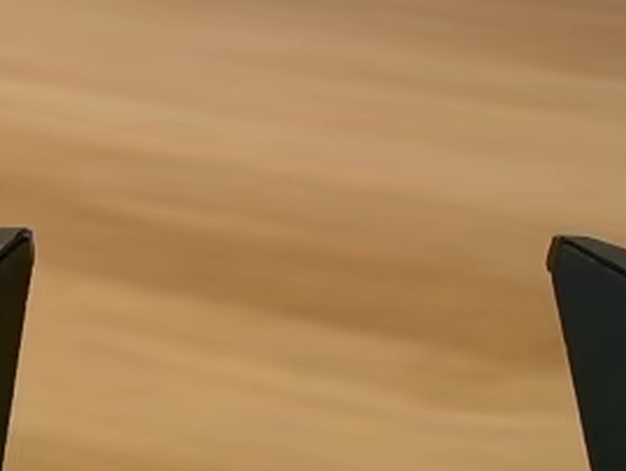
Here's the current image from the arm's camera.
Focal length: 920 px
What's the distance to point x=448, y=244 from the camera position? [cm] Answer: 31.0 centimetres
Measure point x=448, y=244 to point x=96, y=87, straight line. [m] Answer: 0.173 metres
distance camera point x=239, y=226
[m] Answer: 0.316 metres
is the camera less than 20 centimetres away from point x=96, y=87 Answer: no
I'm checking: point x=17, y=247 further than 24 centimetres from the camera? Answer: no
